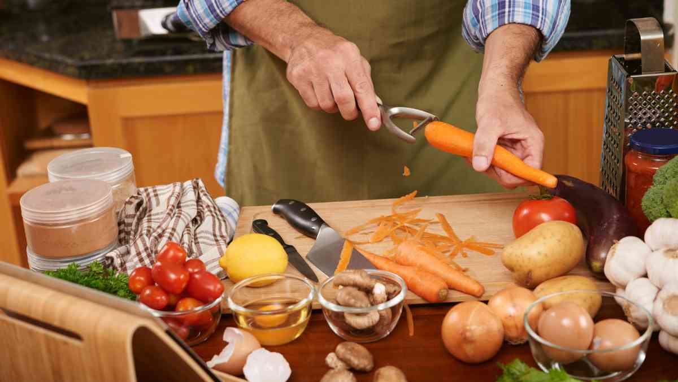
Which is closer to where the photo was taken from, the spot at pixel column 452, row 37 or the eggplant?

Going with the eggplant.

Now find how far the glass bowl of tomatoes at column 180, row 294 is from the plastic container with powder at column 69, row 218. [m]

Roughly 0.21 metres in a straight line.

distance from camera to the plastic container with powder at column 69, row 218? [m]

The depth is 1.58 metres.

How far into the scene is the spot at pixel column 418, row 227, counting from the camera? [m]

Estimated at 1.77 metres.

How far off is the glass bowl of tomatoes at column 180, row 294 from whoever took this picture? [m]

Around 1.49 metres.

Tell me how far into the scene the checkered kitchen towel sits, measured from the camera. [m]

Estimated at 1.70 metres.

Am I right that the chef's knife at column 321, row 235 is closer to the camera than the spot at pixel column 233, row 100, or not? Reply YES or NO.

YES

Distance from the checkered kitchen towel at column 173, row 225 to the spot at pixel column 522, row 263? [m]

Roughly 0.51 metres in a straight line.

